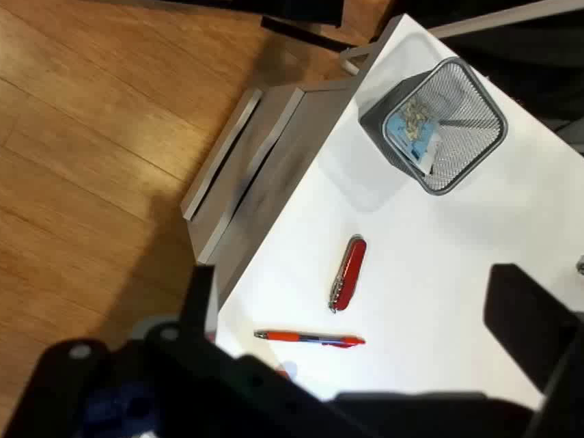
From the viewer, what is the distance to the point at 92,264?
129.5 cm

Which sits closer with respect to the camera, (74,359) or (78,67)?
(74,359)

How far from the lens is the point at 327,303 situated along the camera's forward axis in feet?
2.001

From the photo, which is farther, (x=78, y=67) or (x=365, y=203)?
(x=78, y=67)

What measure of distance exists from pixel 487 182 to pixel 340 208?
0.188 meters

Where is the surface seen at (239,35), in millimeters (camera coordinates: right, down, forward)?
(-137, -472, 1293)

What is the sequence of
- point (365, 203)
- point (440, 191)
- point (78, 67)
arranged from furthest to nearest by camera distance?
point (78, 67), point (365, 203), point (440, 191)

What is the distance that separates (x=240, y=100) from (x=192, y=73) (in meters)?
0.142

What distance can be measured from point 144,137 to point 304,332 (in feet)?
2.787

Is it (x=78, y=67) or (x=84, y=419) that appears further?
(x=78, y=67)

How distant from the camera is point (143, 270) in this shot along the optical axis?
1.340 metres

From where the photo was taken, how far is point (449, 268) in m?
0.642

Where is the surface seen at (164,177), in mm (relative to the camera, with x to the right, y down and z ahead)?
(-338, -111, 1310)

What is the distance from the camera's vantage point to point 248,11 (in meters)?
1.177

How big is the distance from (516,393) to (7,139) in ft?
3.916

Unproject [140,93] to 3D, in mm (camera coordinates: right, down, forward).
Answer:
(-386, -318, 1255)

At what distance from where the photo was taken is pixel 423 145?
21.43 inches

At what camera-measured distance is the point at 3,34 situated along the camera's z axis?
3.765 ft

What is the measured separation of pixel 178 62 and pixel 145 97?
4.84 inches

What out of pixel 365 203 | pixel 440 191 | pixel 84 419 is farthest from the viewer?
pixel 365 203

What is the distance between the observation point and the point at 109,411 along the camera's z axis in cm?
10.4

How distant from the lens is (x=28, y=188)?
1.218m

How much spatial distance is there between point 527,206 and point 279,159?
353mm
